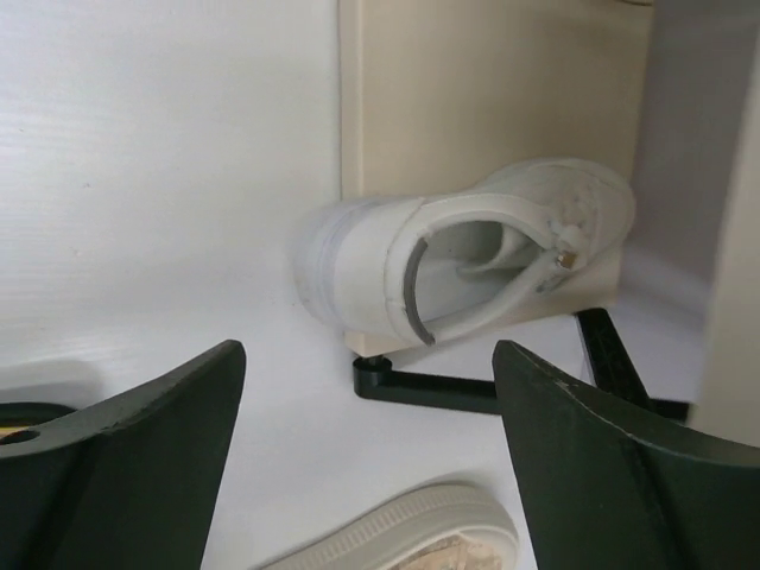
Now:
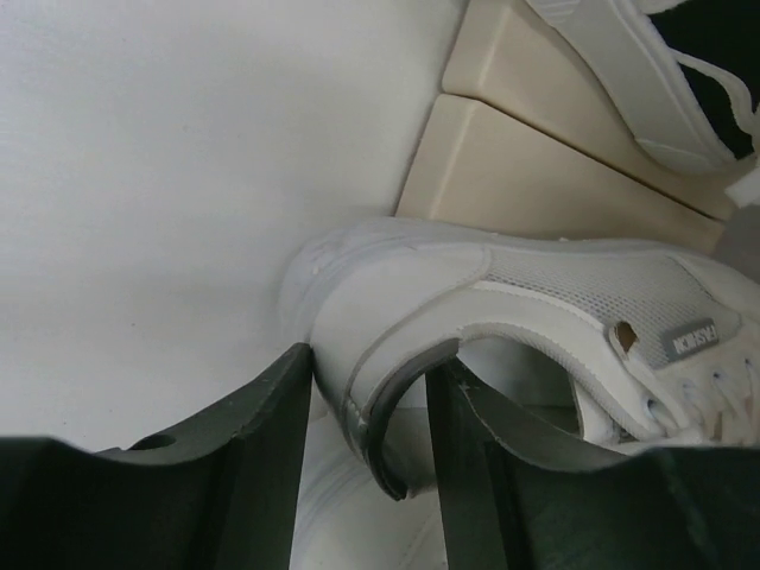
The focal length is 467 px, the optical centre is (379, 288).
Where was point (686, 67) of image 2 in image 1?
out of view
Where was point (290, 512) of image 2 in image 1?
on the gripper
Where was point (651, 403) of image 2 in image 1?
moved
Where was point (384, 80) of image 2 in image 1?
out of view
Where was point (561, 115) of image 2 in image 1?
out of view
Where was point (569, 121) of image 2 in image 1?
out of view
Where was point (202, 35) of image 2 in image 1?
out of view
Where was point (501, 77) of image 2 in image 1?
out of view
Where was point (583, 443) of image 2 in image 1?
on the gripper
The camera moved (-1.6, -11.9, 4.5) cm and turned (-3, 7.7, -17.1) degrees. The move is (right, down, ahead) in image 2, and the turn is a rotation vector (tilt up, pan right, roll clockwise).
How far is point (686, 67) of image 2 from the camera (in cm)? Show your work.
In image 1: out of view, so can't triangulate
Estimated depth ≈ 15.2 cm
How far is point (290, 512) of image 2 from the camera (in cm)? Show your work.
In image 1: it moves with the camera, so can't triangulate
Estimated depth ≈ 11.1 cm
